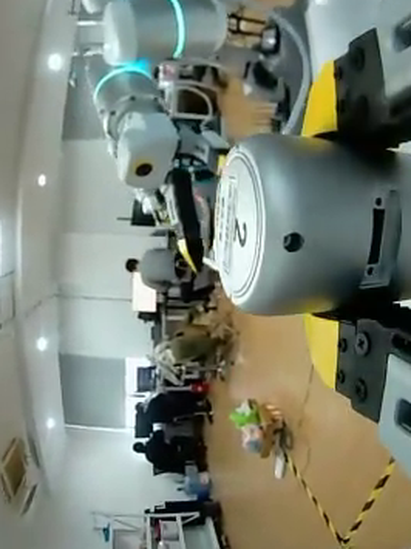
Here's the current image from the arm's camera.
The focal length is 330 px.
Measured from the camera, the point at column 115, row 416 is 5.10 m away.
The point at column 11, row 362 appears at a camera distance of 3.38 m.
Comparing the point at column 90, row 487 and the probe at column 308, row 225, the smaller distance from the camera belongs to the probe at column 308, row 225.
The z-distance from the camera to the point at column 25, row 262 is 3.61 m.
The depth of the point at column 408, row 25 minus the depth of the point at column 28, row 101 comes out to -3.11 m.
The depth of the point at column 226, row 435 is 3.78 m.
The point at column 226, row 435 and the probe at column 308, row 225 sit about 4.24 m from each other.
